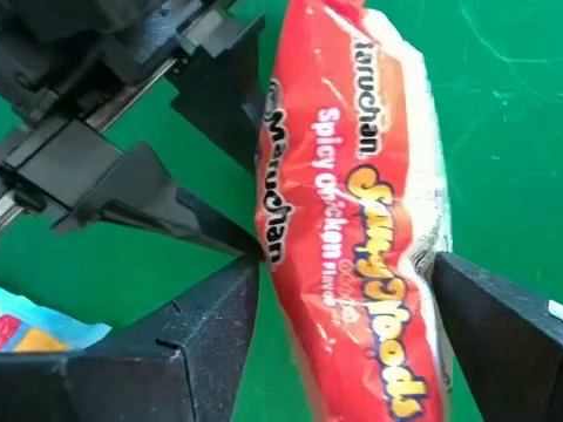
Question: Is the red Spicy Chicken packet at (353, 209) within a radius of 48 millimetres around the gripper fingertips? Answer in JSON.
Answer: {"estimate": true}

